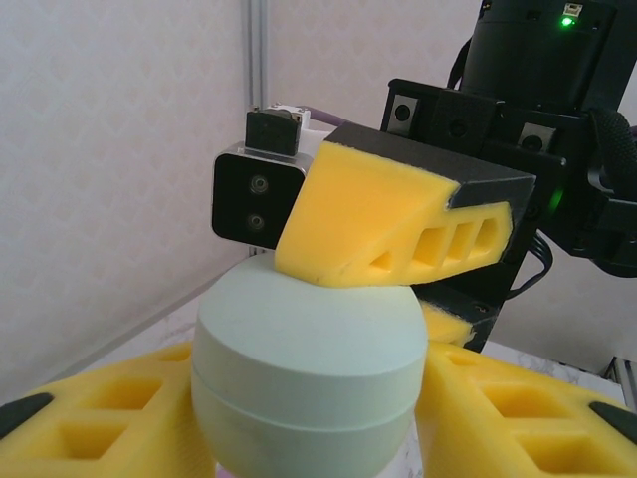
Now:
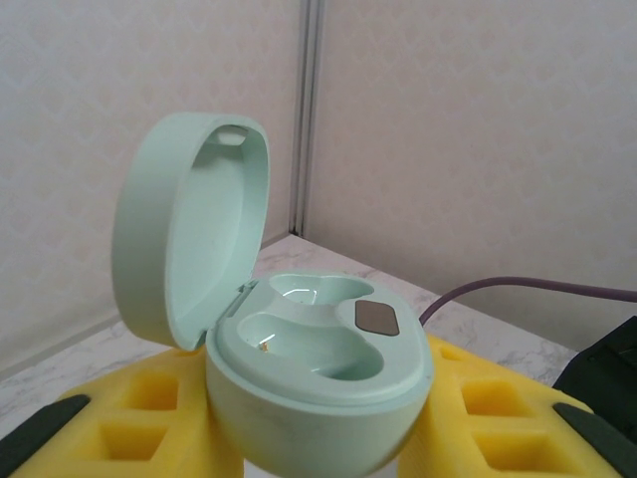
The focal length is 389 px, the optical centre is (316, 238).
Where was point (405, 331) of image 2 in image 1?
moved
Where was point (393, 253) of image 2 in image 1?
hidden
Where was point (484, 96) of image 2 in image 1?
hidden
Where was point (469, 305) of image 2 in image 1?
hidden
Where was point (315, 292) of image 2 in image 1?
moved
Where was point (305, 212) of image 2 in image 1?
hidden
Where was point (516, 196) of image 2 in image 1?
hidden
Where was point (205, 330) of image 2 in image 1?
moved
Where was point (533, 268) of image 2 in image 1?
hidden
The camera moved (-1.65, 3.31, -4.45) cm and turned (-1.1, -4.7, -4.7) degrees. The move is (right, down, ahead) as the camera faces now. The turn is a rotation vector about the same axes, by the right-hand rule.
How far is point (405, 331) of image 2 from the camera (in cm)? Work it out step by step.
Same point in image 1: it moved, so can't triangulate
Depth ≈ 7.4 cm
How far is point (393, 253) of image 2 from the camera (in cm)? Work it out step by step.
Same point in image 1: hidden, so can't triangulate
Depth ≈ 86.8 cm
